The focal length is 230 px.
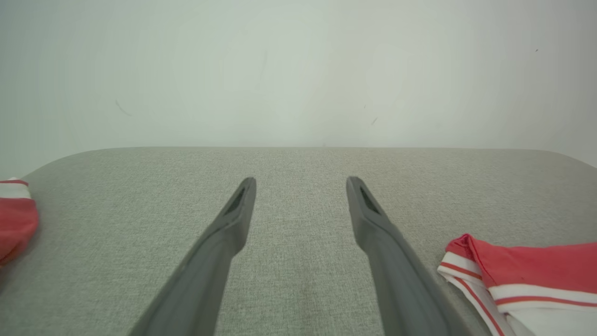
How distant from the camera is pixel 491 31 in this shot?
478 millimetres

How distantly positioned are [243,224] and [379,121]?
1.733 feet

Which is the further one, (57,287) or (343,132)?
(343,132)

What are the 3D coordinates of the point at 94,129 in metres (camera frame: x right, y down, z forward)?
(-0.441, -0.068, 0.482)

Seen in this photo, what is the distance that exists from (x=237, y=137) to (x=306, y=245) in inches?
15.08

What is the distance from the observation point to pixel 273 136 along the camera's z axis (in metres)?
0.54

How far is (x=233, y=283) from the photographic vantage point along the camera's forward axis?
0.547 feet

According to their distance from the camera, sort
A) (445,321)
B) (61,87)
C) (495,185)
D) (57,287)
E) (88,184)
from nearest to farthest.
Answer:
(445,321)
(57,287)
(88,184)
(495,185)
(61,87)

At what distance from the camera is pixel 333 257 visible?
0.19 metres

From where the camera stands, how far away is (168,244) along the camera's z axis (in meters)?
0.19

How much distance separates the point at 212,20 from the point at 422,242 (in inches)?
18.91

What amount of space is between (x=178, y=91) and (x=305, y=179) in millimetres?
354

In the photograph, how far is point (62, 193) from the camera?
0.25 meters

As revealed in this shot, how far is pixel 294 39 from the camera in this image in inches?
17.63

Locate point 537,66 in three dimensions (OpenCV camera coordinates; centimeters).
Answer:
(58.6, -22.9, 52.4)

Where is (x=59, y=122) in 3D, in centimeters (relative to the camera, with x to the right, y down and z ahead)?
(-51.2, -8.1, 46.6)

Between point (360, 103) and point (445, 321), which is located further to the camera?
point (360, 103)

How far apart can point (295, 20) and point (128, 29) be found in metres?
0.31

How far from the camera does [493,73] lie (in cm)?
52.2

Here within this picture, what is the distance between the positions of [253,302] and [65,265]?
0.16 m

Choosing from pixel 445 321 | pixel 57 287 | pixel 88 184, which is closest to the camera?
pixel 445 321

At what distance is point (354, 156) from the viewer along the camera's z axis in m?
0.36
